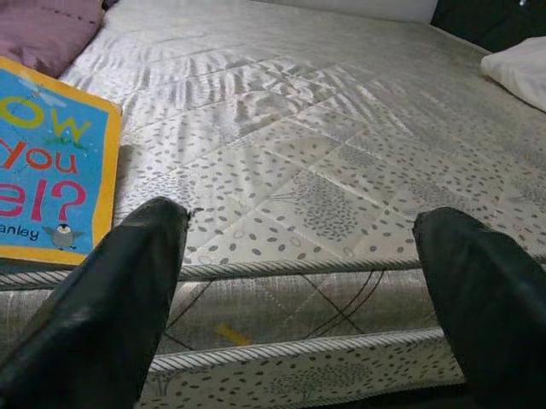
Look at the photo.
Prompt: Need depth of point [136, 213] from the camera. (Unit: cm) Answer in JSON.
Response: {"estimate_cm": 8}

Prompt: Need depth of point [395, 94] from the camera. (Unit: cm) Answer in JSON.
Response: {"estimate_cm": 69}

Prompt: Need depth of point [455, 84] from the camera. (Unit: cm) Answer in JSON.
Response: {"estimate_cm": 82}

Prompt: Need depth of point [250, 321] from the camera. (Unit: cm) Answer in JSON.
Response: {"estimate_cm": 27}

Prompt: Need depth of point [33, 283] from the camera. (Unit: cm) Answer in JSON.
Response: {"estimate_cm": 24}

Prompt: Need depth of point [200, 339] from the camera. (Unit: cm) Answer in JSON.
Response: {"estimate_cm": 27}

